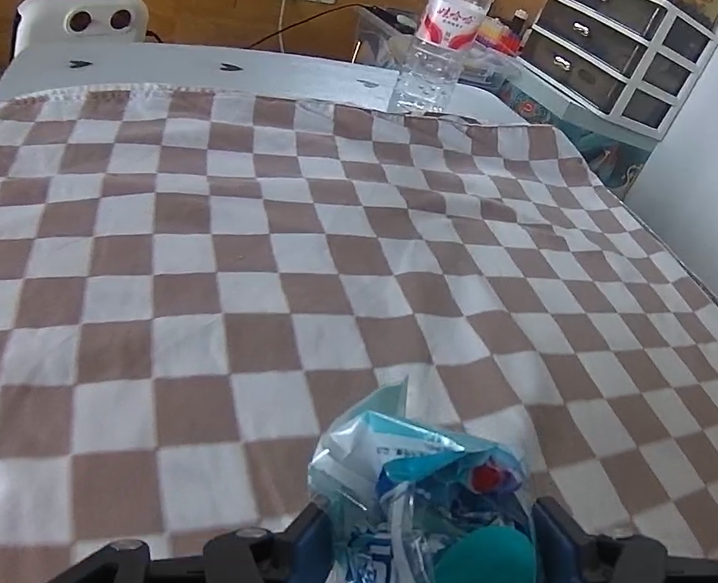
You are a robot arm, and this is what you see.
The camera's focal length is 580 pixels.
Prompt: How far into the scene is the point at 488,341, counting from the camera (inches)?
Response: 13.4 inches

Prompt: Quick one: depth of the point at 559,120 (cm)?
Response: 104.6 centimetres

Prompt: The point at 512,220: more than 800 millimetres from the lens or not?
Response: Nope

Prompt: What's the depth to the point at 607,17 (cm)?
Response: 100.6 centimetres

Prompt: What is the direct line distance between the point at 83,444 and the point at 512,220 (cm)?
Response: 39.4 centimetres

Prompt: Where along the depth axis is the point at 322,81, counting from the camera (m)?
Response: 0.664 metres

